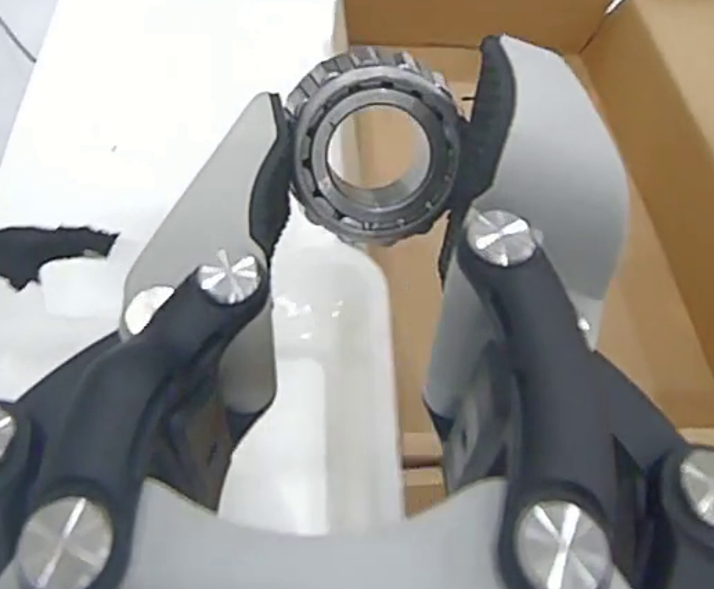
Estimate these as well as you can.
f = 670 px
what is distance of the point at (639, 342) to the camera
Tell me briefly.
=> Roughly 39.7cm from the viewpoint.
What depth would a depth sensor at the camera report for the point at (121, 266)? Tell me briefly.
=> Somewhere near 29.1cm.
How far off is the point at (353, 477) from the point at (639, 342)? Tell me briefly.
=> 18.2cm
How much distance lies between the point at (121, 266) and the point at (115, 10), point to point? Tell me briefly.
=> approx 28.2cm
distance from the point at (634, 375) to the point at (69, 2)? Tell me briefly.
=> ~46.4cm
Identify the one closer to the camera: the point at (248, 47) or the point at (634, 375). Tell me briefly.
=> The point at (634, 375), I think.
